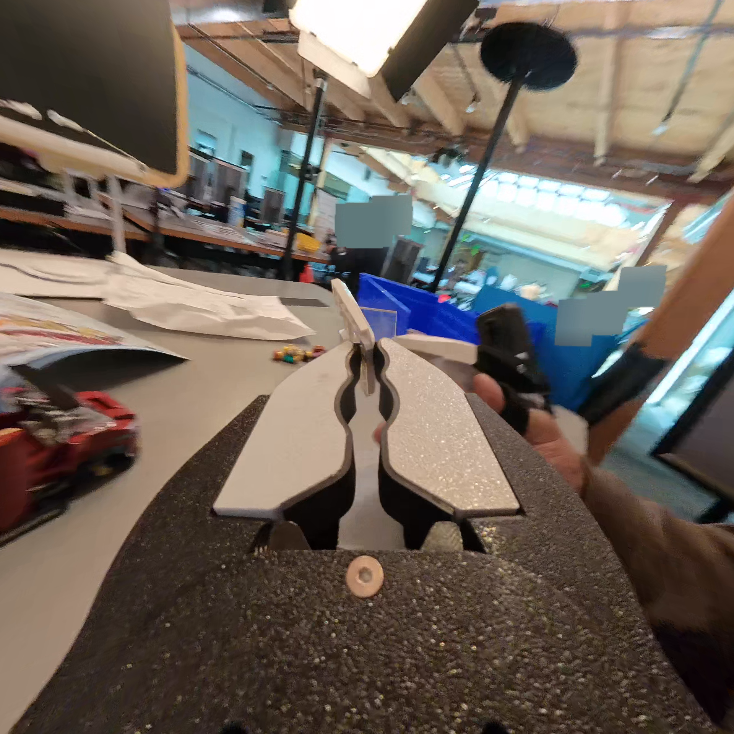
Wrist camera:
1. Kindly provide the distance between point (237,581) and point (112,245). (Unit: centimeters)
About 194.3 cm.
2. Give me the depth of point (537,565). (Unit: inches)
2.1 in from the camera.
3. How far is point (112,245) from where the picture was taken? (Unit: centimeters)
It's about 146.2 cm away.
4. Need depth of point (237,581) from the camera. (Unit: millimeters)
Approximately 49 mm.
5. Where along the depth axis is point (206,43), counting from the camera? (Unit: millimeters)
Roughly 4983 mm from the viewpoint.
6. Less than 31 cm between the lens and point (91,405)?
Yes
